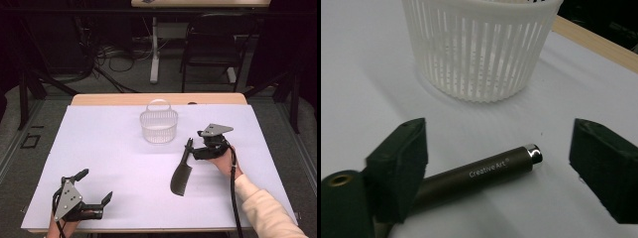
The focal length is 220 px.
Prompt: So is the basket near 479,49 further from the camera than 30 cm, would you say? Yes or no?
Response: No

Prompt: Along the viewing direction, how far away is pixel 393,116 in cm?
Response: About 18.7 cm

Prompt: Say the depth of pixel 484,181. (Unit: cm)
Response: About 14.0 cm

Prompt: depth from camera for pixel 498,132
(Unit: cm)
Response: About 18.5 cm

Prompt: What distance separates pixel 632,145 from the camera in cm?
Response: About 7.2 cm

